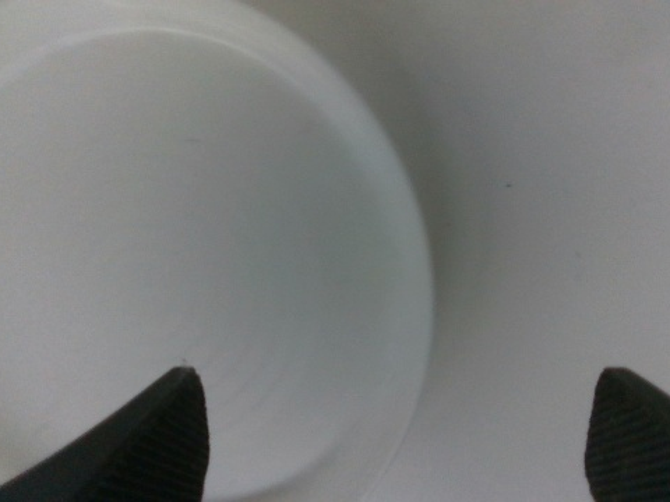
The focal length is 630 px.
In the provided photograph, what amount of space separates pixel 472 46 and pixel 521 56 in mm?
15

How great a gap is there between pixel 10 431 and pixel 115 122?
109 mm

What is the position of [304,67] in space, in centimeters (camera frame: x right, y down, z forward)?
(-0.9, -5.5, 18.9)

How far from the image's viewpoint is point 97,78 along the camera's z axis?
200mm

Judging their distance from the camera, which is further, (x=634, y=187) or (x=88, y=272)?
(x=88, y=272)

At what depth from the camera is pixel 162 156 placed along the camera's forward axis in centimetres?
20.1

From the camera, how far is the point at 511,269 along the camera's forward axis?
0.193 metres

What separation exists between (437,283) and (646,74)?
8.6 centimetres

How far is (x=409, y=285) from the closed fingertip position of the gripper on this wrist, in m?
0.082

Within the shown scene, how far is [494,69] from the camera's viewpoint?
186mm

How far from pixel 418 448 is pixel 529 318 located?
0.056 meters

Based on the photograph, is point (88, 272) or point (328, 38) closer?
point (328, 38)

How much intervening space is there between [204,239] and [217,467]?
0.077 m

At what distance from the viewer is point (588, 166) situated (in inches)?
7.33

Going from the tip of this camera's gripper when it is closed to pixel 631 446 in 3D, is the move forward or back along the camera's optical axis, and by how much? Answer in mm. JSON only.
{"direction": "back", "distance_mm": 19}

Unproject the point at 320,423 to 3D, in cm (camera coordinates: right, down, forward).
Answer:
(-0.5, 5.6, 20.7)

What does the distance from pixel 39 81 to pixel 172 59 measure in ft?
0.143

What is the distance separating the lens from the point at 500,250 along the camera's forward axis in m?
0.193

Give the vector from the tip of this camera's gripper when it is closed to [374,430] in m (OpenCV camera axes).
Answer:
(0.002, 0.025, 0.086)

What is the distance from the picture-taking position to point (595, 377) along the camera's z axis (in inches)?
7.65

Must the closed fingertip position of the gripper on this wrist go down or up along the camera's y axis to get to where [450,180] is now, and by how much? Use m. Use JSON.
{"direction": "up", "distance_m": 0.054}

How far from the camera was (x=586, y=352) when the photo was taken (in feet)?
0.635

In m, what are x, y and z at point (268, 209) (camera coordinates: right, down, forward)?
(-0.021, -0.013, 0.199)

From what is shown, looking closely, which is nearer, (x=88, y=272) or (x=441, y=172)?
(x=441, y=172)

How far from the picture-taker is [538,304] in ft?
0.636
